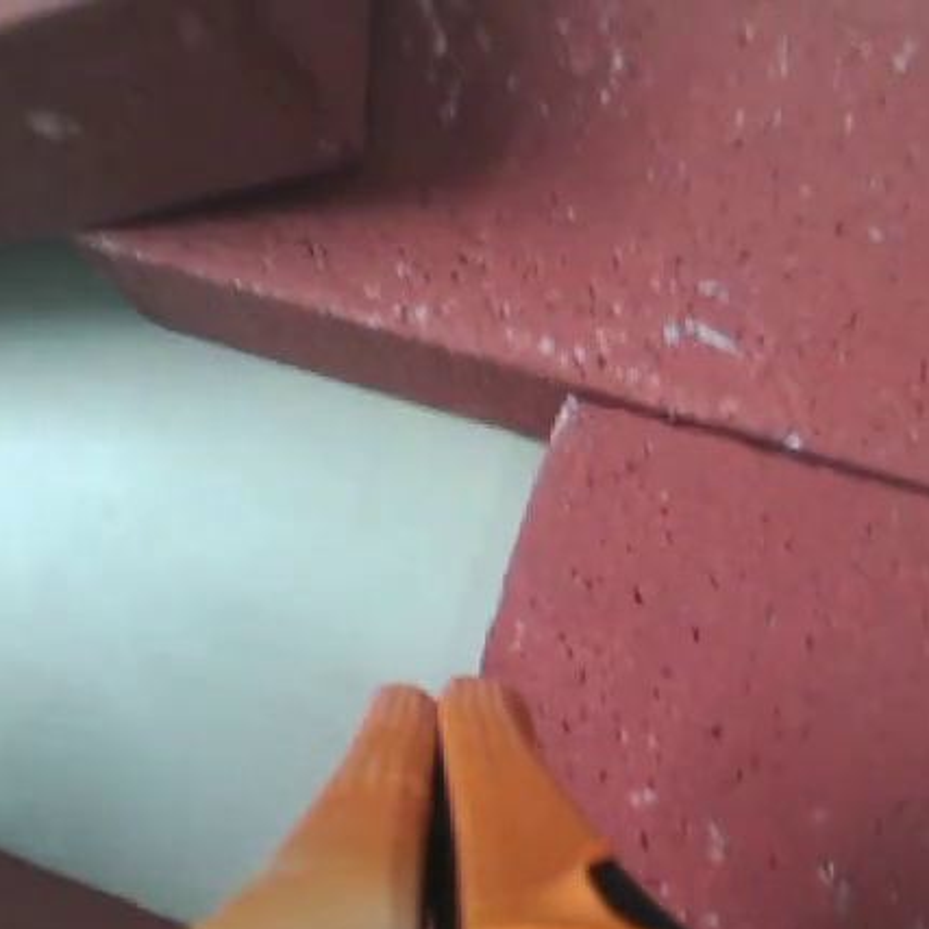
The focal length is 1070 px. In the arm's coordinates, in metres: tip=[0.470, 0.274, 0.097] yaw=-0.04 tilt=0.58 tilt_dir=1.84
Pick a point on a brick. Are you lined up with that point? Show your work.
Brick: pixel (845, 708)
Where the gripper would land: (511, 733)
Offset right in the picture ≈ 0.056 m
Offset up in the picture ≈ 0.005 m
Picture right, in the arm's axes = (cos(yaw), sin(yaw)) = (cos(-0.04), sin(-0.04)) = (0.999, -0.040)
Picture up, in the arm's axes = (-sin(yaw), cos(yaw)) = (0.040, 0.999)
Move = offset right × picture right + offset up × picture up = 0.056 × (0.999, -0.040) + 0.005 × (0.040, 0.999) = (0.056, 0.003) m
Target = tip + move = (0.470, 0.274) + (0.056, 0.003) = (0.526, 0.277) m
Length of the move = √(0.056² + 0.003²) = 0.056 m
Lined up (within 0.02 m)? 0.056 ≥ 0.02, so no
